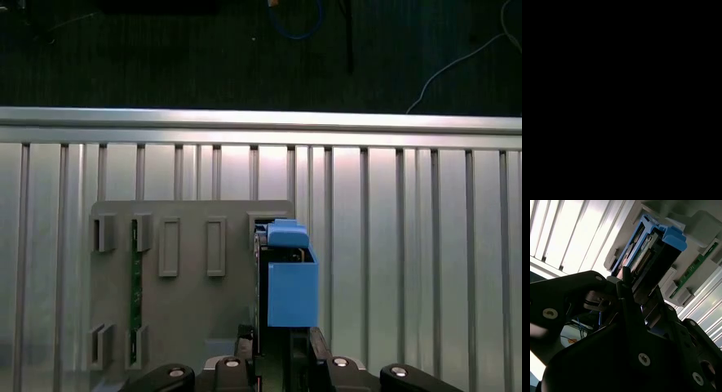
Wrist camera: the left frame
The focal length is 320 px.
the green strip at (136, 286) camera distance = 12.1 in
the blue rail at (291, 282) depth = 4.6 in
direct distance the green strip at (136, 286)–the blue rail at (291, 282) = 9.4 in
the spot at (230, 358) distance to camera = 4.4 in
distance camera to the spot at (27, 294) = 12.8 in
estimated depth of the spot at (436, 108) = 47.2 in
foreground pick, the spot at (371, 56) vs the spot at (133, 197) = the spot at (133, 197)
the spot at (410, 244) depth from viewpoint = 13.7 in
